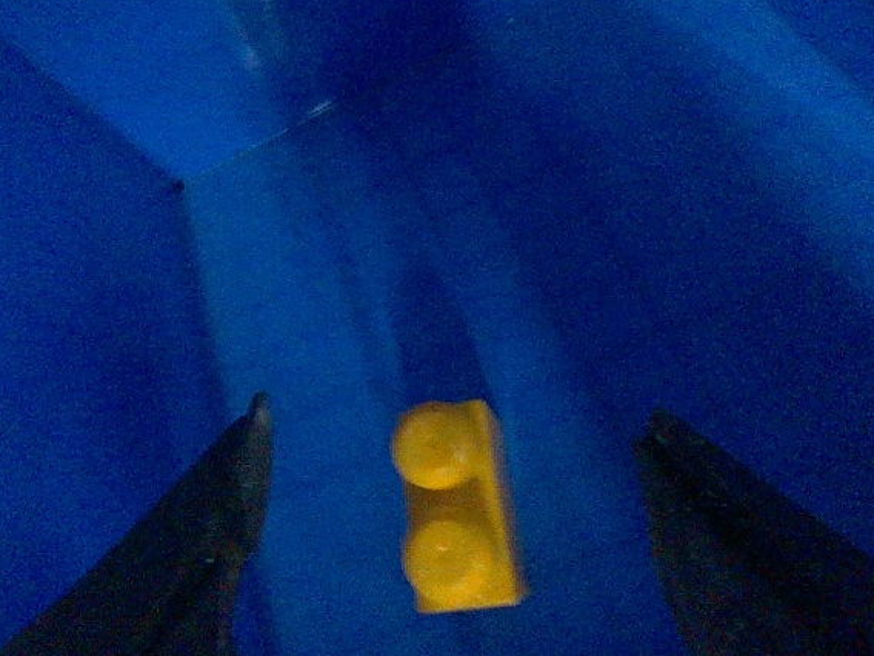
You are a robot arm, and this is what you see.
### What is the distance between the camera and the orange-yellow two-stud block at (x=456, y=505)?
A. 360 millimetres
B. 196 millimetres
B. 196 millimetres

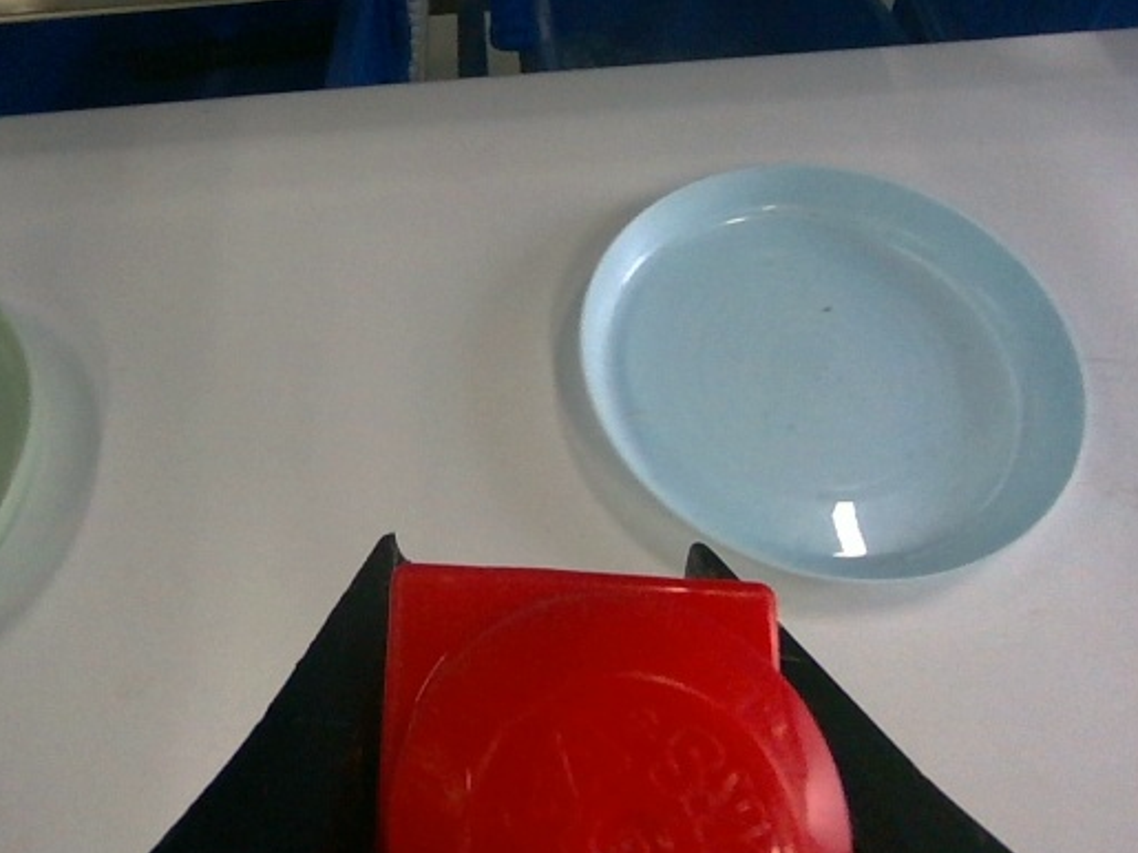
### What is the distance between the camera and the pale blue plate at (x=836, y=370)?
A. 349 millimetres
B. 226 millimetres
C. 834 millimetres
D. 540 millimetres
A. 349 millimetres

